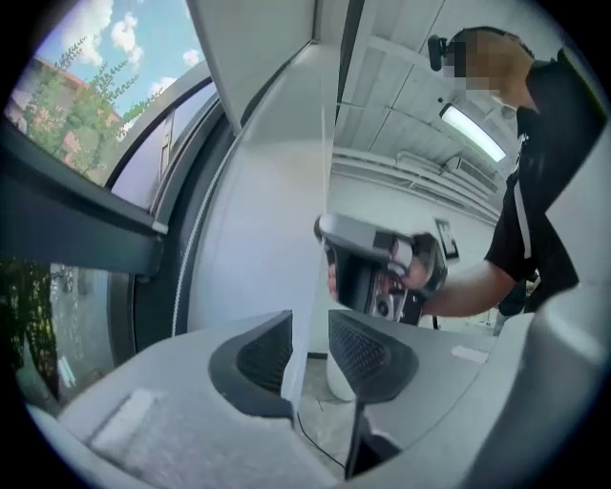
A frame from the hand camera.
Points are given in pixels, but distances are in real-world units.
dist point (374, 195) to point (400, 171)?
~499 mm
What's the spatial distance between point (401, 302) and point (426, 245)?
~65 mm
How far is point (400, 171) from me, looking through this camera?
~1661 mm
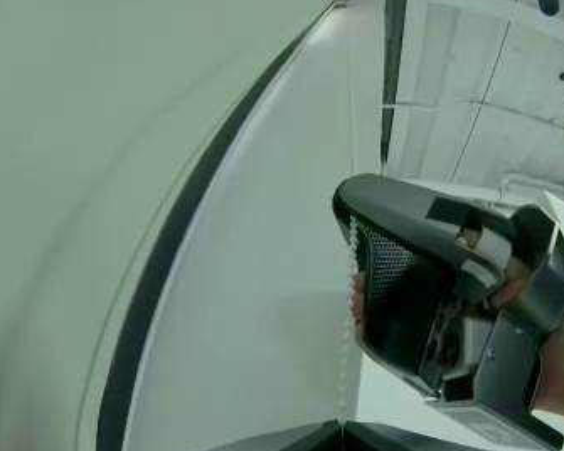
dist point (512, 179) to point (406, 196)?
~2212 mm
What's the spatial distance between point (473, 392) and point (516, 310)?
~47 mm
How far is point (433, 345) from me, looking through this camera?
~125 mm
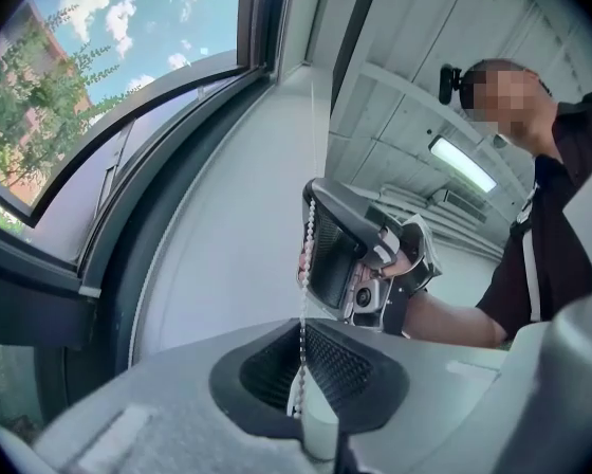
dist point (223, 304) to point (297, 121)?
~459 mm
What's the spatial distance between point (261, 283) and point (310, 324)?
~124 mm
How far is point (223, 304) from me, looking through this camera?
~186 mm
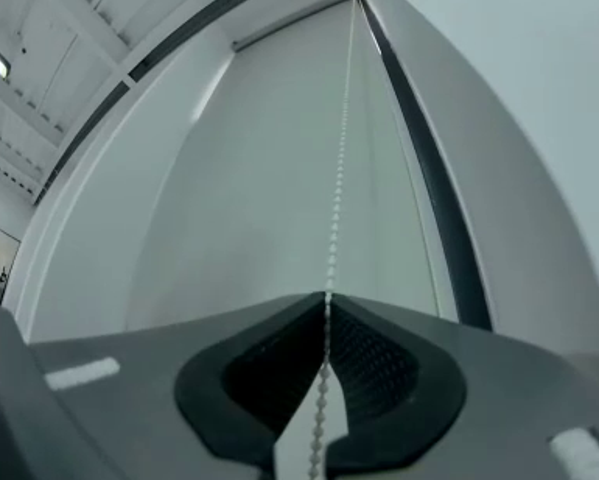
dist point (419, 200) to point (150, 61)?
~2046 mm
What's the spatial distance between point (277, 165) and point (279, 226)?
~144 mm
How far is point (277, 165) from me, looking through this camera?
~477 mm
